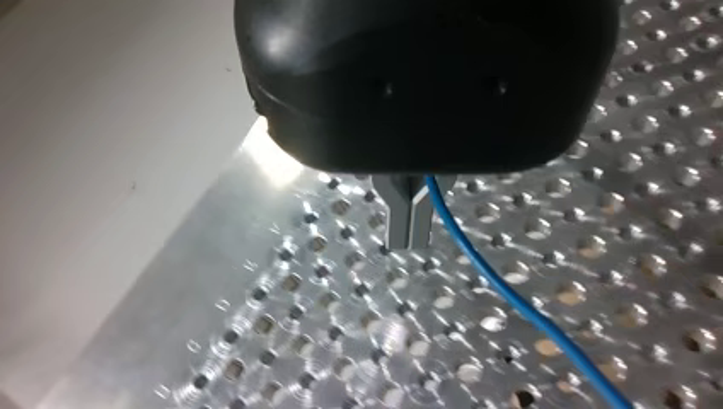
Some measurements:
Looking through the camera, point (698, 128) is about 0.20 meters away.
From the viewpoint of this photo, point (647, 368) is 0.17 meters away.
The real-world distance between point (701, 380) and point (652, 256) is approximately 0.04 meters.
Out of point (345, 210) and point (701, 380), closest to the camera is point (701, 380).
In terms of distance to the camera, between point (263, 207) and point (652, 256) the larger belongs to point (263, 207).
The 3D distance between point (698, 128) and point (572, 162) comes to 0.05 meters.
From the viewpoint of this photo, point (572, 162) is 0.21 meters away.
